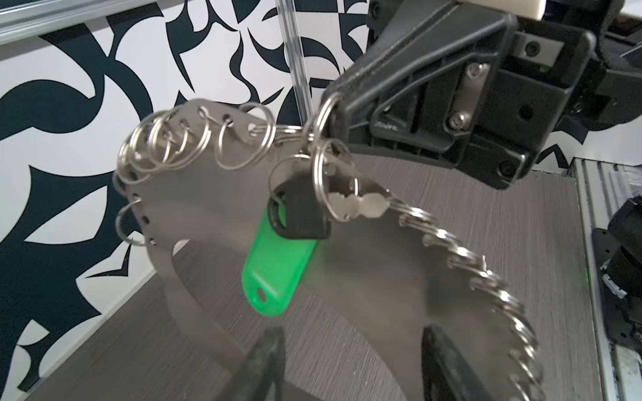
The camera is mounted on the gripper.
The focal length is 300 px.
The difference in camera distance, the spot at (97, 213) minus the spot at (520, 23), is 42.9 cm.
The camera is separated from the spot at (608, 316) by 39.7 cm.
Between the spot at (29, 315) and the spot at (347, 124), the one lying at greater depth is the spot at (29, 315).
